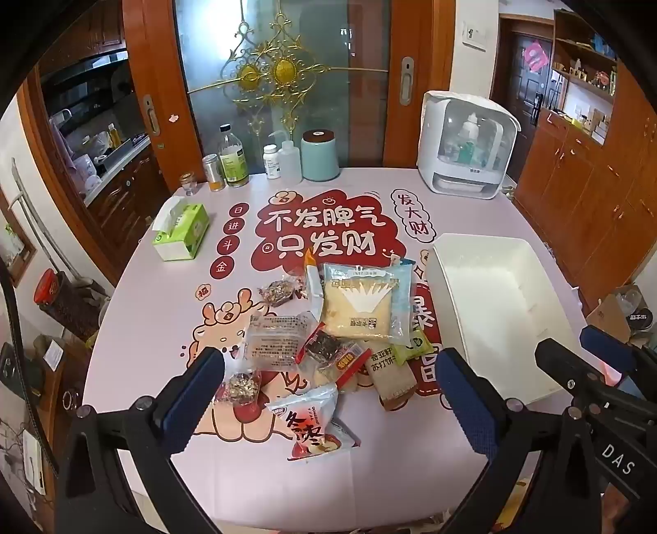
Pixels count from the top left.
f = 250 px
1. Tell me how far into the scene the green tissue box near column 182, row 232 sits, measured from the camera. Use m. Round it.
That's 0.48 meters.
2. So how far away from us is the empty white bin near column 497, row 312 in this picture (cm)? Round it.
40 centimeters or so.
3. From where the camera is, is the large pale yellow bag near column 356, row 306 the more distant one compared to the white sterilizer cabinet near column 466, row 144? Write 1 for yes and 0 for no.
0
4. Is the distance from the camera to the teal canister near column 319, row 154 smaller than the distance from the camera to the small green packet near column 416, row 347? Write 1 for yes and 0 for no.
0
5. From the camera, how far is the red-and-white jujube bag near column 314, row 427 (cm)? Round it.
Depth: 26 centimeters.
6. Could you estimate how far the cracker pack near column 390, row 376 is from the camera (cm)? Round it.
It's about 34 centimeters away.
